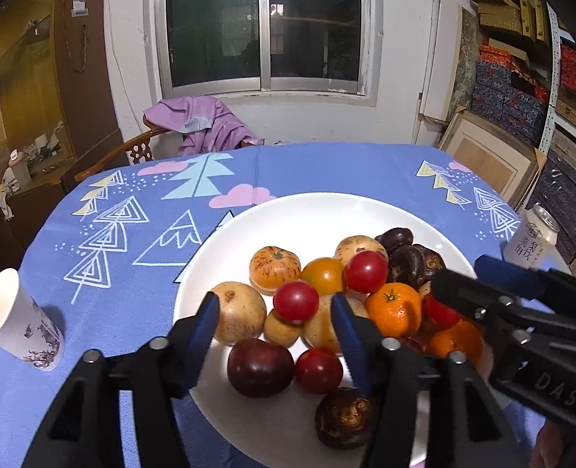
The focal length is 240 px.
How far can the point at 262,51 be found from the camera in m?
0.950

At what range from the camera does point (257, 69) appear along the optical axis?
1033mm

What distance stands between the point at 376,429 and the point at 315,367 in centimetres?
8.2

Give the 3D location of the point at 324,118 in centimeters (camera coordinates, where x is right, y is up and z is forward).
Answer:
(19.4, 59.8, 113.7)

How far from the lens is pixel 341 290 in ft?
0.541

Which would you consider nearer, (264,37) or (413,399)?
(413,399)

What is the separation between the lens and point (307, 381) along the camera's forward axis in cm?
11.8

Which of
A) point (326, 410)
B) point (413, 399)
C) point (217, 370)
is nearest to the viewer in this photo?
point (413, 399)

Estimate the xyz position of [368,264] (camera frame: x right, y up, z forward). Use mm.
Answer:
(53, -20, 152)

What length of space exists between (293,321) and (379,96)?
4.324 ft

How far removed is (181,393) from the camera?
5.9 cm

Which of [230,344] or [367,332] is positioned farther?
[230,344]

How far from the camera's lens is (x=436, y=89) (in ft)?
3.264

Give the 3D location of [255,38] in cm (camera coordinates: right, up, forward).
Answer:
(-14.6, 99.2, 91.7)

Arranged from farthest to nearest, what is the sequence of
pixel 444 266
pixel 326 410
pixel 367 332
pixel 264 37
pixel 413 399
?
pixel 264 37
pixel 444 266
pixel 326 410
pixel 367 332
pixel 413 399

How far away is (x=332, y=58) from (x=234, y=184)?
1168 mm

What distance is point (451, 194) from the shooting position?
335 millimetres

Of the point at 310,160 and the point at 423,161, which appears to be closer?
the point at 310,160

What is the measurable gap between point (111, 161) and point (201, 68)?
0.671 meters

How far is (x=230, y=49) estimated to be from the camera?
0.943 m

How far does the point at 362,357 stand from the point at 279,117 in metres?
1.218

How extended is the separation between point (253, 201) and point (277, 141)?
99.9 cm

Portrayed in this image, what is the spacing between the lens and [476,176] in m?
0.390
